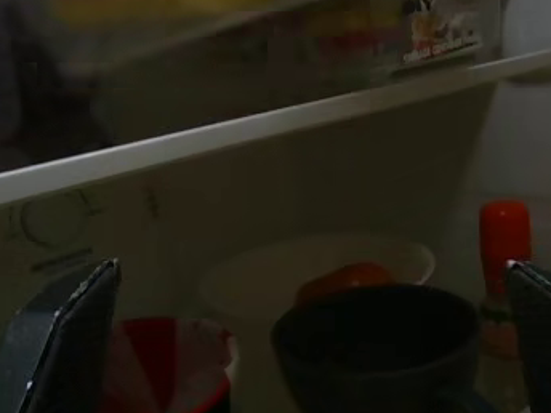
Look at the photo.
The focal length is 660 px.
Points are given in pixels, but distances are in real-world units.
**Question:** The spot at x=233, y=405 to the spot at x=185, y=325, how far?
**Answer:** 7.6cm

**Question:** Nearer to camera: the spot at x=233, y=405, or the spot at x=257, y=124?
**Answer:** Closer: the spot at x=257, y=124

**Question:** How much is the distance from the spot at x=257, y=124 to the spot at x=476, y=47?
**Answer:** My estimate is 23.3cm.

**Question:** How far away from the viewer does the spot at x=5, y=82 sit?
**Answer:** About 25.1cm from the camera.

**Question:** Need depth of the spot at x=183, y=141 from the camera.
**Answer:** I'd say 18.1cm.

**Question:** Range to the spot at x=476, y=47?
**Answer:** It's 37.5cm away.

